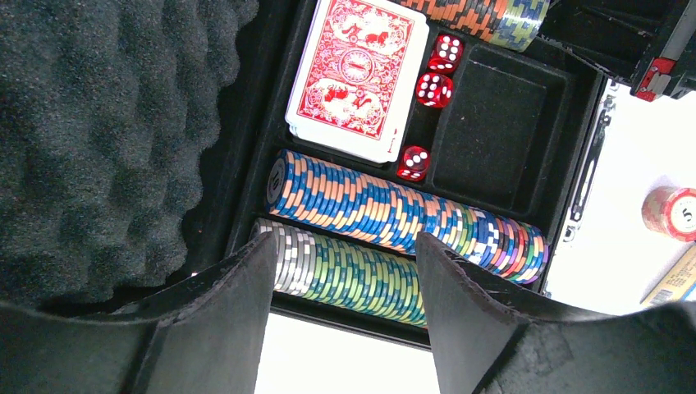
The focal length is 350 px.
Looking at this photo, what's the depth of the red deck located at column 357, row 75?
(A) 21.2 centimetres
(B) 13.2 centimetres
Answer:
(A)
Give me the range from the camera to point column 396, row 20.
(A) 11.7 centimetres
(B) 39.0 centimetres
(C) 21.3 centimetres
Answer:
(C)
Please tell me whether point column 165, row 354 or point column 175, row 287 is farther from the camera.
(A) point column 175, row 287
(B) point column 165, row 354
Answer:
(A)
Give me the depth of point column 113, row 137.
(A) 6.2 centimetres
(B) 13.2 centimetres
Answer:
(B)
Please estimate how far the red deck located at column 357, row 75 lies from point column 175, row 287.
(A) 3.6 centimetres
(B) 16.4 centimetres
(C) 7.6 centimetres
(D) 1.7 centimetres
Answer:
(B)
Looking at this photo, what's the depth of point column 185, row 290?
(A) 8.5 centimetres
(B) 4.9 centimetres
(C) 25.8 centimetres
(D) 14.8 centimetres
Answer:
(A)
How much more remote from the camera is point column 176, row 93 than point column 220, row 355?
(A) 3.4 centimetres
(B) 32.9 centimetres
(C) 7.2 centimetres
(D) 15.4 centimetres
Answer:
(C)
